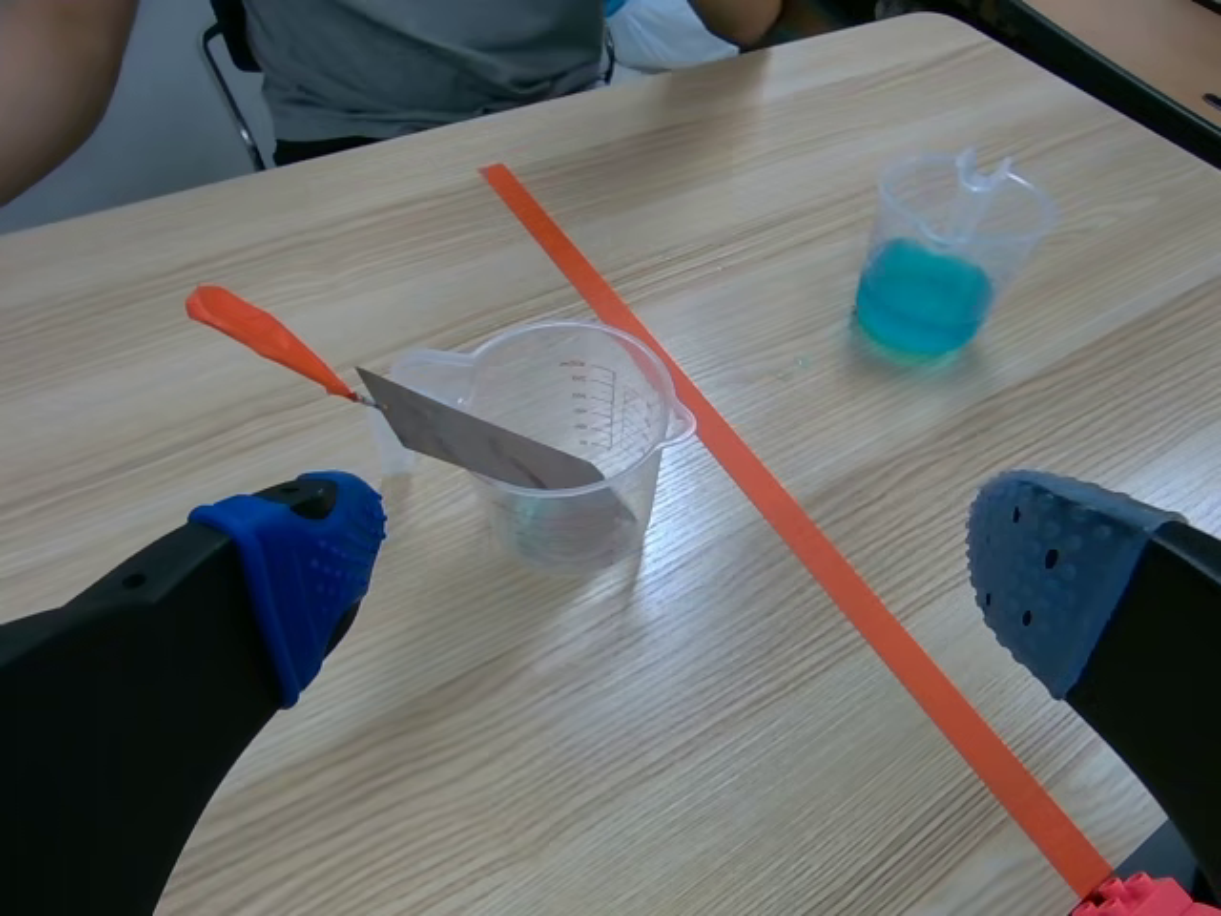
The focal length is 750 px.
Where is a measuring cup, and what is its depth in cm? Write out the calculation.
Pixel: (922, 291)
Endpoints: (870, 337), (986, 173)
Apparent size = √((986 - 870)² + (337 - 173)²) = 201 px
True size ≈ 11.6 cm
Depth = focal length × true size / apparent size = 750 × 11.6 / 201 = 43.3 cm
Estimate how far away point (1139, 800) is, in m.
0.312
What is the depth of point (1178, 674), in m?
0.078
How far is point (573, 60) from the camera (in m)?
0.843
